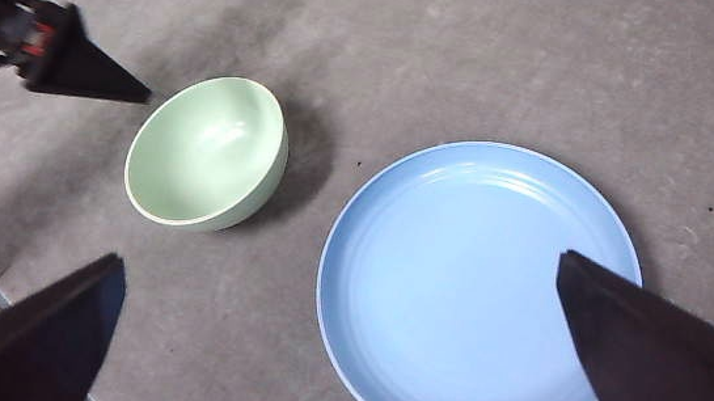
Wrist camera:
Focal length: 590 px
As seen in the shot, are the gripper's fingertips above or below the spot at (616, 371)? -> above
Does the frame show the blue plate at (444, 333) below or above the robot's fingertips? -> below
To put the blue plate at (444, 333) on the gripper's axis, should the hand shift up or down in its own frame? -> down
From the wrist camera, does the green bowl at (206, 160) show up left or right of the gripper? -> left
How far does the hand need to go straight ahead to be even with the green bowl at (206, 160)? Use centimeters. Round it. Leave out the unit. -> 37
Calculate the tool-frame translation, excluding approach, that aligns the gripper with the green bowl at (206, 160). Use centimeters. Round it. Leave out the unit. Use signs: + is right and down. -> [-12, 14]
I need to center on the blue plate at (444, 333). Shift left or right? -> right
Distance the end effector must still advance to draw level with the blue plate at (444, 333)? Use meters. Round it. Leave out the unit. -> 0.20
